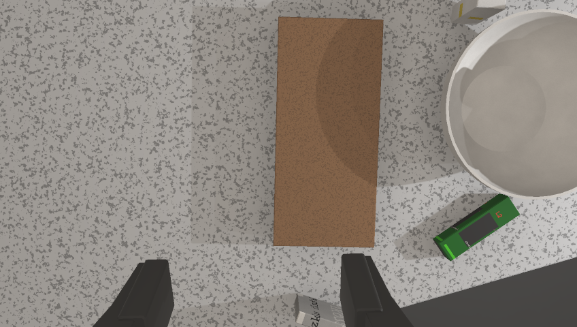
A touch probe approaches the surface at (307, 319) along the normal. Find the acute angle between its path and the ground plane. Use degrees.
~90°

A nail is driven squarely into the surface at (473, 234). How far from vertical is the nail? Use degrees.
~0°

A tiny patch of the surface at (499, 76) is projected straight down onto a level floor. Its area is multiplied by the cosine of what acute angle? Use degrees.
~0°

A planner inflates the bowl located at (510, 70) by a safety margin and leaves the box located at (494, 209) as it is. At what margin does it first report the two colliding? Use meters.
~0.02 metres

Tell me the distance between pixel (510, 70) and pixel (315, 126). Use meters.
~0.21 metres

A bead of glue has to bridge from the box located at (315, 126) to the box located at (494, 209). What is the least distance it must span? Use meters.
~0.07 metres

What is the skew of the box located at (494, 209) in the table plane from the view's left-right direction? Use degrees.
~35°

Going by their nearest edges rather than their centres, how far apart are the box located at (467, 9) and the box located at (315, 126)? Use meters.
~0.07 metres

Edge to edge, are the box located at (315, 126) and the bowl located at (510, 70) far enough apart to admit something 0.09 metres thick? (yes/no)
no

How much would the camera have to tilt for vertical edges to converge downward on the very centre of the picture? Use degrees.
~5°

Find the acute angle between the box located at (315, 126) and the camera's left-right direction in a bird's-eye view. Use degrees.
~89°

